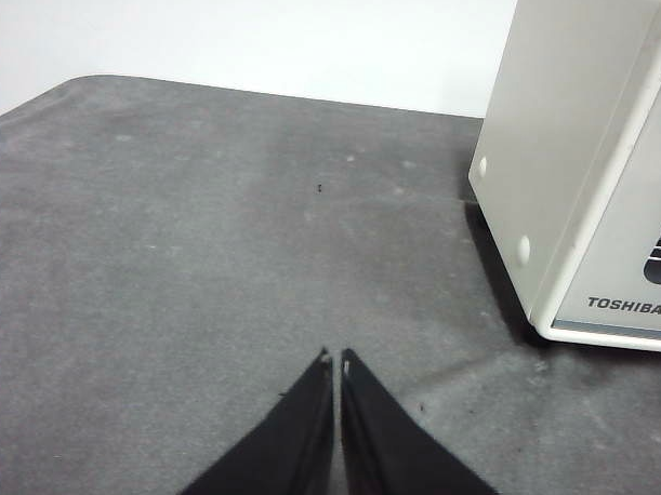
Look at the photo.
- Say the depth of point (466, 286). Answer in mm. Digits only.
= 349
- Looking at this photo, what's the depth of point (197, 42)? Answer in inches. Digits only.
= 25.4
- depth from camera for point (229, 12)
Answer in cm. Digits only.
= 62.2
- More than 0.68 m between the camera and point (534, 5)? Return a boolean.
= False
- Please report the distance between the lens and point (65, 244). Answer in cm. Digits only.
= 34.3
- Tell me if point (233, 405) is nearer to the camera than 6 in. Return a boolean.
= False
